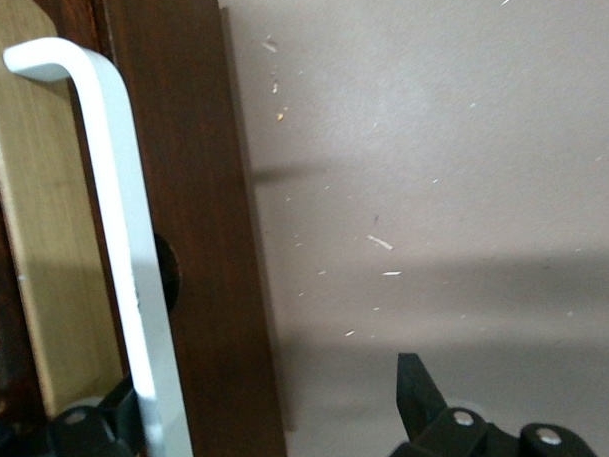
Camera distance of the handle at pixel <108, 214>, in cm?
Approximately 11.7 cm.

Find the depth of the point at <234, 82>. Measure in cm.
It's 26.3 cm away.

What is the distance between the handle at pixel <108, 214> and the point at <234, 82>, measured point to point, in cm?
Straight line: 17.4 cm.

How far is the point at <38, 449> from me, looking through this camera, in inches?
Estimated at 4.0 in.

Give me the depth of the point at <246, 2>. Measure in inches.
Estimated at 9.9 in.

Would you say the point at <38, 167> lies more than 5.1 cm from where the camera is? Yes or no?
yes

